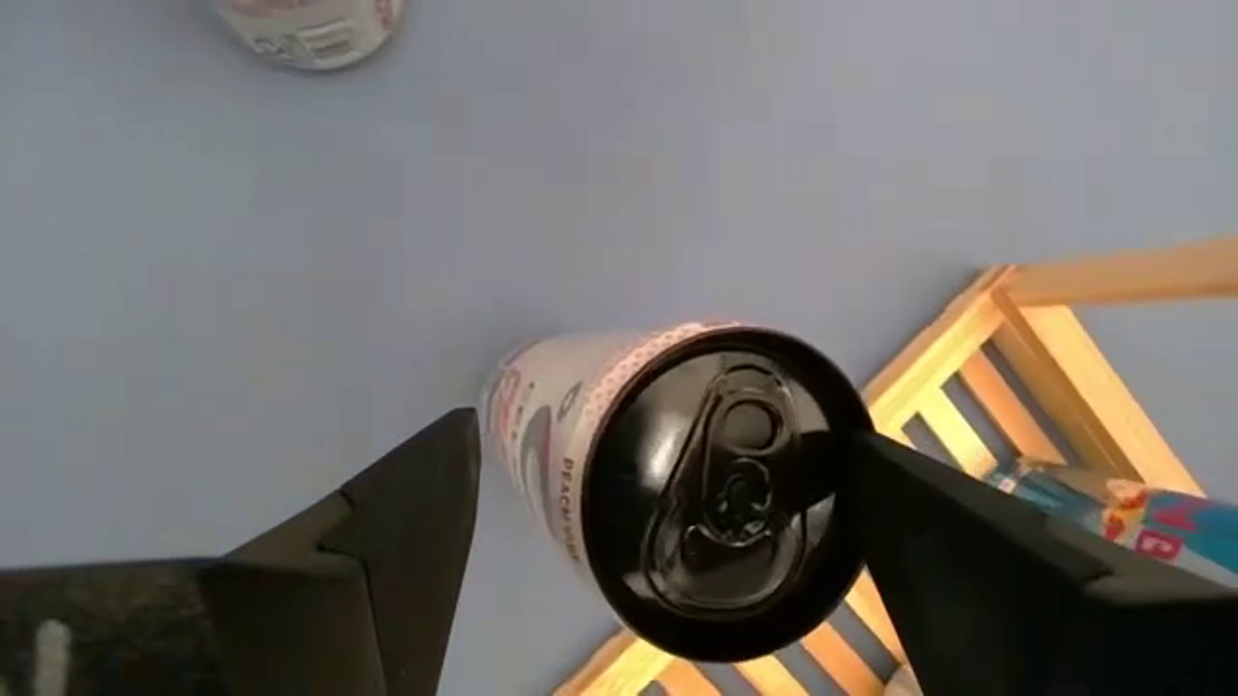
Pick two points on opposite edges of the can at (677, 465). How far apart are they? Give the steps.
Physical size ≈ 5.5 cm
Edges: (677, 325), (677, 654)
Size in the image = 654 − 325 = 329 px
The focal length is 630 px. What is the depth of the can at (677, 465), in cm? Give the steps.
Depth = focal length × physical size ÷ size in the image = 630 × 5.5 ÷ 329 = 10.5 cm
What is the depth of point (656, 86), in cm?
27.2
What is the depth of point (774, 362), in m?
0.11
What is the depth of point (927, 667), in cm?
8.8
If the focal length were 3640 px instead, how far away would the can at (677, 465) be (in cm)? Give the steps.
Depth = focal length × physical size ÷ size in the image = 3640 × 5.5 ÷ 329 = 60.9 cm
